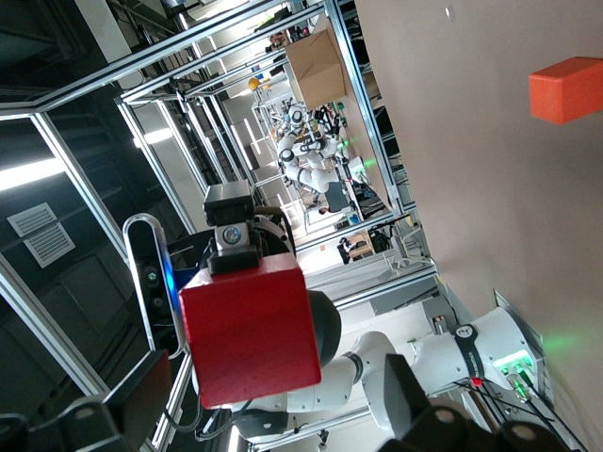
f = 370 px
The surface at (584, 316) lies at roughly 56.4 centimetres from the camera.
Given the surface at (490, 147) and the surface at (369, 105), the farther one from the lens is the surface at (369, 105).
The range from the camera to the surface at (302, 304) is 15.2 centimetres.
For the surface at (481, 355) versus the surface at (530, 167), the deeper object is the surface at (481, 355).
From the lens, the surface at (474, 72) is about 61.5 centimetres away.
From the surface at (584, 316) to the surface at (530, 167) it is 25.0 centimetres.
In the real scene, the surface at (481, 355) and the surface at (490, 147) are separated by 47.8 centimetres, point to point.
A straight line from the surface at (369, 105) to the surface at (474, 72) would be 142.4 centimetres long.
